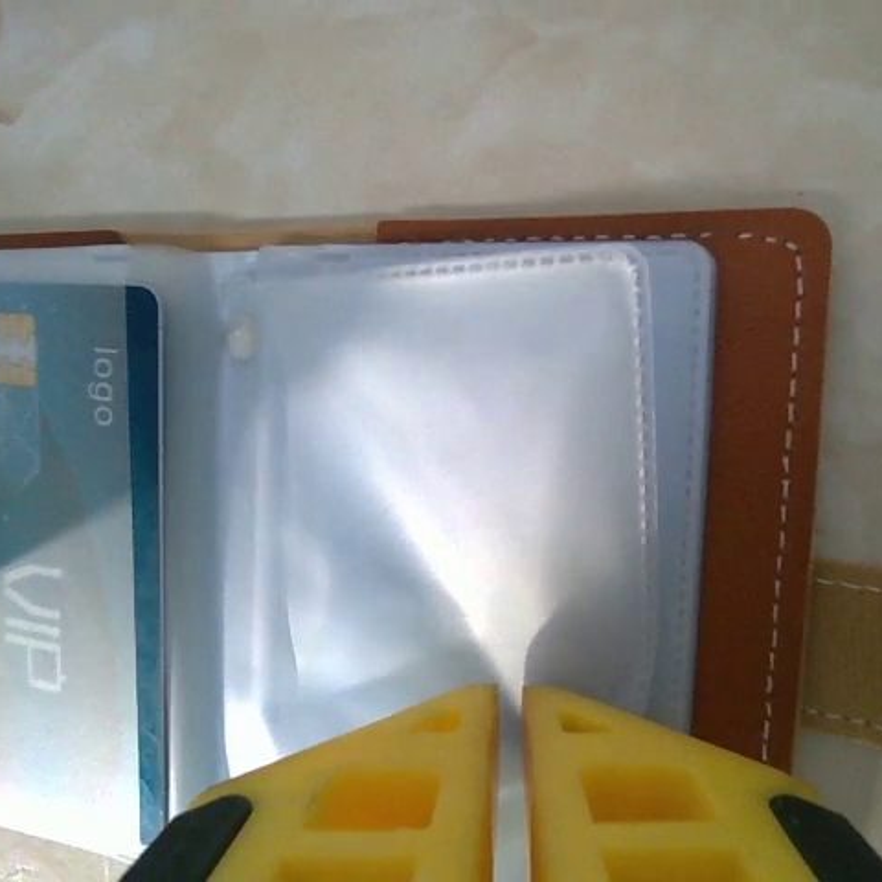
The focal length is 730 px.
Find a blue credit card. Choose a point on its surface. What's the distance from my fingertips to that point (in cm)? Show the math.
Where the fingertips would meet: pixel (514, 721), depth ≈ 9.3 cm
Blue credit card: pixel (41, 375), depth ≈ 10.8 cm
Ahead = object depth - fingertip depth = 10.8 - 9.3 = 1.5 cm
Right of the fingertips ≈ -7.1 cm
Down from the fingertips ≈ -4.6 cm
Straight-line distance = sqrt(ahead^2 + right^2 + down^2) = sqrt(1.5^2 + (-7.1)^2 + (-4.6)^2) = 8.6 cm
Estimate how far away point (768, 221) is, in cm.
8.8
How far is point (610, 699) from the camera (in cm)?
9.1
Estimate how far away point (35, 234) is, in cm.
12.5
